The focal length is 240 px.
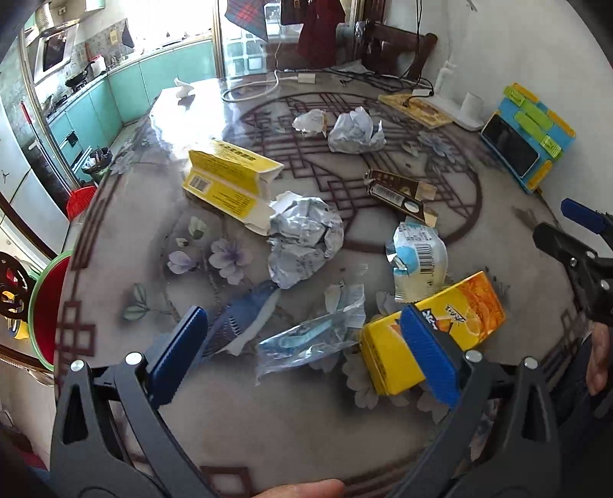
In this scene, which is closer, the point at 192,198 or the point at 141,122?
the point at 192,198

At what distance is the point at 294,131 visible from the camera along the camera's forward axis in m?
0.35

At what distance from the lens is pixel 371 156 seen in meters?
0.32

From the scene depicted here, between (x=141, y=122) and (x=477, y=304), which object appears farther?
(x=141, y=122)

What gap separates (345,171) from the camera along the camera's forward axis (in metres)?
0.29

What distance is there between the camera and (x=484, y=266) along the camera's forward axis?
221mm

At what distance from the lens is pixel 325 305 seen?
0.634ft

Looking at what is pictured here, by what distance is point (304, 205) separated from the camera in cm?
19.4

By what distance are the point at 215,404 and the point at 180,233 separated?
0.17 meters

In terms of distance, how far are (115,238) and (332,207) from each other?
268mm

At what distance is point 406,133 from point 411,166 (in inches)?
4.41

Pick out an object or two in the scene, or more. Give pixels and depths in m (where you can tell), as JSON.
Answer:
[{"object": "orange-and-yellow rectangular drink carton", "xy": [464, 314], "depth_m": 0.153}, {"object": "crumpled clear plastic wrapper", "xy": [310, 341]}]

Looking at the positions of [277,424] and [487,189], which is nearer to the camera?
[277,424]

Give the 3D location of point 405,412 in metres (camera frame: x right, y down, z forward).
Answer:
(0.081, 0.139, 0.141)

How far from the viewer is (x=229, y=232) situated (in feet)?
0.77

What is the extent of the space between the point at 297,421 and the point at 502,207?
410 mm

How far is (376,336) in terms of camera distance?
0.472 ft

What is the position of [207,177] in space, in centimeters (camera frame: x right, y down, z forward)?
(-11.4, -7.3, 25.1)
